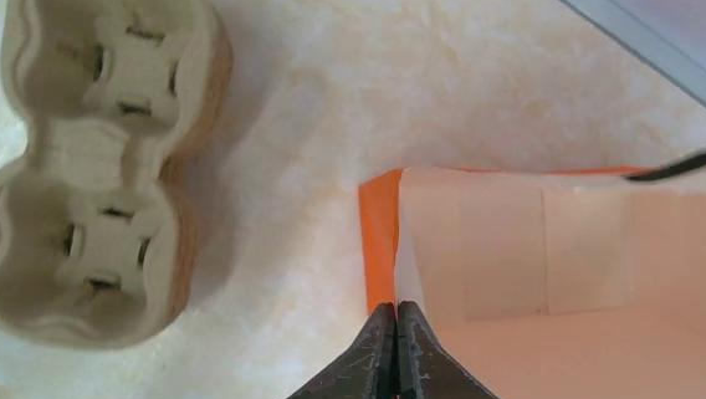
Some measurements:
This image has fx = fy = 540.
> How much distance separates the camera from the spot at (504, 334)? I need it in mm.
The spot at (504, 334) sits about 343 mm away.
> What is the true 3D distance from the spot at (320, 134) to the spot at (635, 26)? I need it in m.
Estimated: 0.260 m.
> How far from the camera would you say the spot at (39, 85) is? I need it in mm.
318 mm or so.
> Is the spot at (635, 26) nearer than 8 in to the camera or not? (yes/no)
No
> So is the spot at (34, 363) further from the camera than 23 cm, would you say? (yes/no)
Yes
